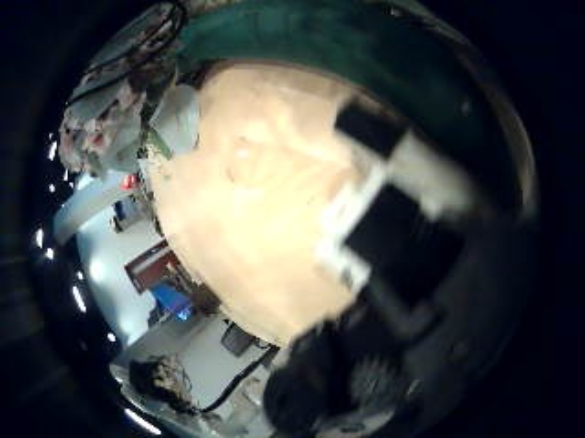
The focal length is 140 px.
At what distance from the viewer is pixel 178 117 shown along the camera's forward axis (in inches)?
3.52

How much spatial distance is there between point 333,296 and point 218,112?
18.5 cm

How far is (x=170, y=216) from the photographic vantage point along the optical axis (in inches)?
11.95

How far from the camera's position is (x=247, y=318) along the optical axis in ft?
1.201

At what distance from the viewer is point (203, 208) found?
16.2 centimetres

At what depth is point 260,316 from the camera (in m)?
0.267

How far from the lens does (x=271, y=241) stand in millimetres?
117

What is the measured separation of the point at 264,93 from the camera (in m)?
0.064

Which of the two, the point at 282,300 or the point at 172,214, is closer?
the point at 282,300

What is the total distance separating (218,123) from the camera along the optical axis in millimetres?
90

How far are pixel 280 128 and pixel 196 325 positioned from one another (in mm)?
3223

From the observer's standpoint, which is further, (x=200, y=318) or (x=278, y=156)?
(x=200, y=318)

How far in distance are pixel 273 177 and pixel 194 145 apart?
0.101m

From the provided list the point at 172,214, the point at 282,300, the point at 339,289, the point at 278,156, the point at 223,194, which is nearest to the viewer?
the point at 278,156

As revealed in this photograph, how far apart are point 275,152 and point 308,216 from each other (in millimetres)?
45

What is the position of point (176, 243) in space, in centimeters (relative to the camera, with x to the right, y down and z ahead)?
(-44.5, 11.3, 44.8)

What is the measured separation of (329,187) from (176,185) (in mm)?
243

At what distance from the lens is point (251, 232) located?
0.127m

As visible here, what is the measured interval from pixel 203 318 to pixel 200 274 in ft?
8.685

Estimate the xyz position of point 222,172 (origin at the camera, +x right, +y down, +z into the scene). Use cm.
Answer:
(-5.8, -3.8, 11.2)

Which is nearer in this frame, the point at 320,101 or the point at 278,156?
the point at 320,101

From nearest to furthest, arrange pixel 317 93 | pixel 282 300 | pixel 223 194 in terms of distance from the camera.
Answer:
1. pixel 317 93
2. pixel 223 194
3. pixel 282 300

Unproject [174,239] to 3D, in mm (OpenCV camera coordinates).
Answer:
(-443, 96, 437)
